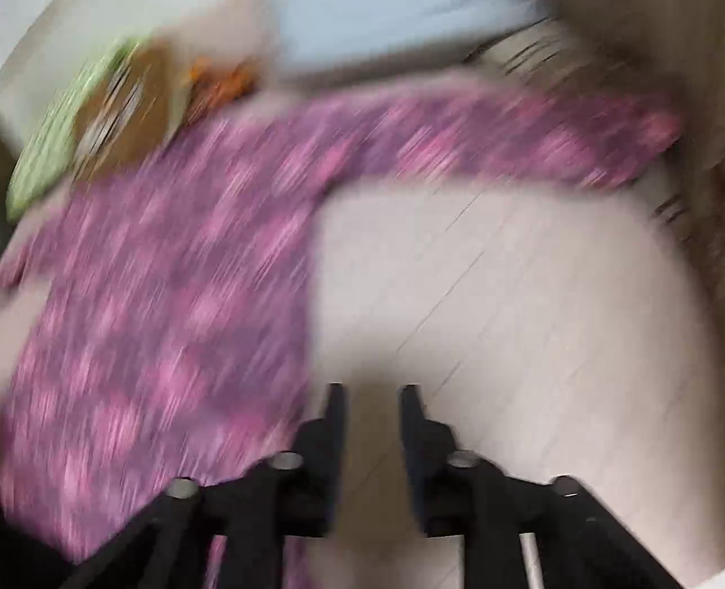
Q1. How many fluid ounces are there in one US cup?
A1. Eight fluid ounces

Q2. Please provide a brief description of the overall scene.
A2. A long-sleeved garment in purple and pink is spread out on a pale surface, with a black two-fingered gripper in the foreground. Other items, including something green and brown and something orange, lie near the top left. The image is noticeably blurred by motion.

Q3. Between point (x=439, y=84) and point (x=106, y=394), which is at greater depth? Tell me briefly.
A3. Probably point (x=439, y=84).

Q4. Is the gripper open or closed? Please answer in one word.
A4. Open

Q5. Work out how far the garment @ (x=163, y=312) is from the camera's viewpoint. Use meters. Tell me briefly.
A5. Somewhere near 0.253 m.

Q6. For this image, determine the depth of point (x=77, y=246). Use meters. Answer in a sentence.
A6. It's 0.359 m away.

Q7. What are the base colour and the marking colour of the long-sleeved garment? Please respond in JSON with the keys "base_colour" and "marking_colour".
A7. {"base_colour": "purple", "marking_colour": "pink"}

